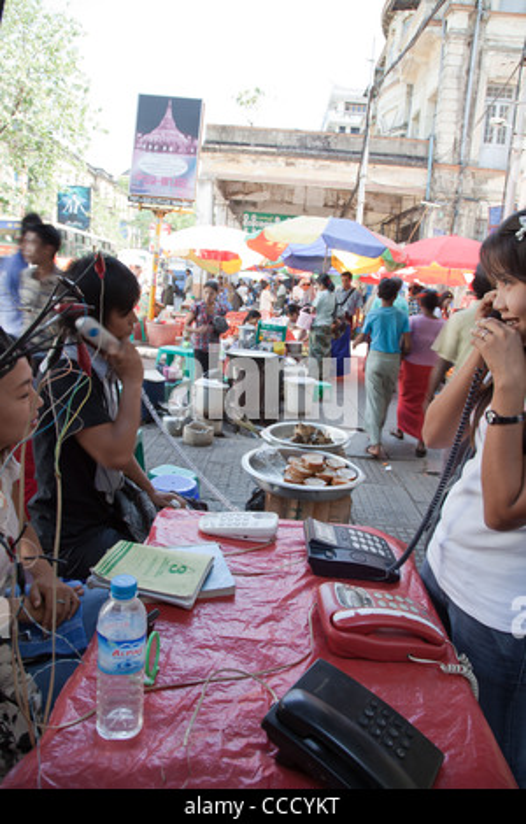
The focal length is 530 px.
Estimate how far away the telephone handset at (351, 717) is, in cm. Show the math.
Edge pixels: (291, 686), (433, 787)
Physical size across the line of sight: about 31.0 cm
Size in the image = sqrt((433 - 291)^2 + (787 - 686)^2) = 174 px
Distance from the camera = focal length * physical size / size in the image = 530 * 31.0 / 174 = 94.4 cm
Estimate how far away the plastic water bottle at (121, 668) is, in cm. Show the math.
Edge pixels: (121, 574), (121, 740)
Physical size across the line of sight: about 33.3 cm
Size in the image = 740 - 574 = 166 px
Distance from the camera = focal length * physical size / size in the image = 530 * 33.3 / 166 = 106.3 cm
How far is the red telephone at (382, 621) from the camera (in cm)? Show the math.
Edge pixels: (317, 616), (444, 633)
Physical size across the line of sight: about 31.0 cm
Size in the image = sqrt((444 - 317)^2 + (633 - 616)^2) = 128 px
Distance from the camera = focal length * physical size / size in the image = 530 * 31.0 / 128 = 128.4 cm
